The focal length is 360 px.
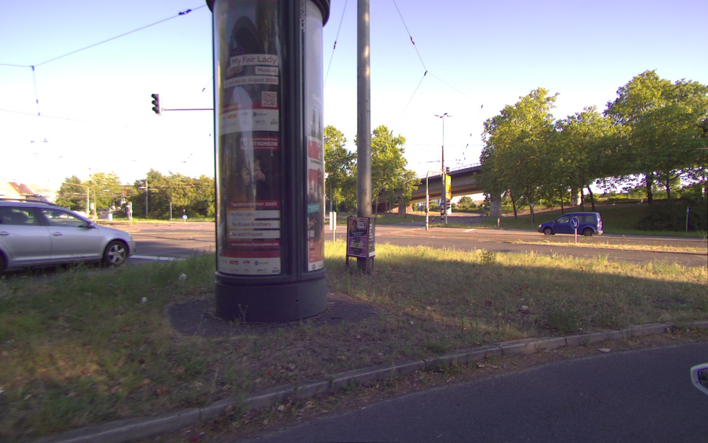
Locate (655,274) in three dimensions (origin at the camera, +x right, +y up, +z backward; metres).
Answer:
(7.15, -1.17, -8.68)

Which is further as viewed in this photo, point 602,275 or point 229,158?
point 602,275

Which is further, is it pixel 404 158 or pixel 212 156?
pixel 404 158

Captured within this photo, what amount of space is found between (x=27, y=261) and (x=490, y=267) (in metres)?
10.00

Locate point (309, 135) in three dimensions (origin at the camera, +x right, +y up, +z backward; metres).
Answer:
(-0.61, 1.11, -4.74)

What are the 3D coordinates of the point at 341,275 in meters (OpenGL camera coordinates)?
(-0.30, -1.00, -7.37)

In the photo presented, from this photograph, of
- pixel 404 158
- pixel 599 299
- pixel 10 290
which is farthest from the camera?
pixel 404 158

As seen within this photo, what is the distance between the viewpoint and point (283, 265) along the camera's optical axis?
4.53 metres

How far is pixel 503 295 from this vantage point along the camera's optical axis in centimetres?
606

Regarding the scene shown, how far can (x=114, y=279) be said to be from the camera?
6.08 metres

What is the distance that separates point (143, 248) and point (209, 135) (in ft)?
31.9

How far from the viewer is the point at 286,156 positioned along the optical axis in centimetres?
445

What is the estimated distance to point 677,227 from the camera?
37.1 m

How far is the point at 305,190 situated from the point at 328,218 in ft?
36.4

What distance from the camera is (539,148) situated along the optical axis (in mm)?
44637

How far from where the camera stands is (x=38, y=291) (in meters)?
5.32

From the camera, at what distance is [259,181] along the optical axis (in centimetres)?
442

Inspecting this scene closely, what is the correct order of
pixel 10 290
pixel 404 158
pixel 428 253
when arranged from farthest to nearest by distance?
pixel 404 158 > pixel 428 253 > pixel 10 290

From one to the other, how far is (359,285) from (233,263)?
2592 millimetres

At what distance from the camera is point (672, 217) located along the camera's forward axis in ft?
123

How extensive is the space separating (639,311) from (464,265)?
387 cm

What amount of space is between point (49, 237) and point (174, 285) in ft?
12.1

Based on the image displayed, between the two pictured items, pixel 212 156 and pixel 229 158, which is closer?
pixel 229 158
